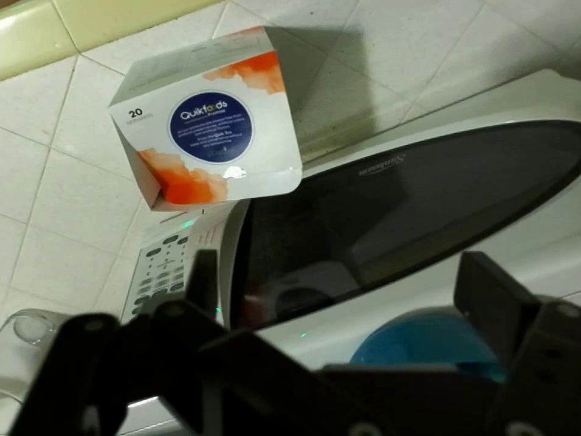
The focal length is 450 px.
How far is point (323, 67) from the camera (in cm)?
44.7
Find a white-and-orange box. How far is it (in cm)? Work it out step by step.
Pixel: (198, 109)
Opposite edges: (123, 146), (288, 105)
Span in the image = √((288 - 123)² + (146 - 105)²) = 170 px
Physical span ≈ 13.3 cm
Depth = focal length × physical span / span in the image = 450 × 13.3 / 170 = 35.2 cm
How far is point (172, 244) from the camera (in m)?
0.455
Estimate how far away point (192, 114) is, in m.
0.344
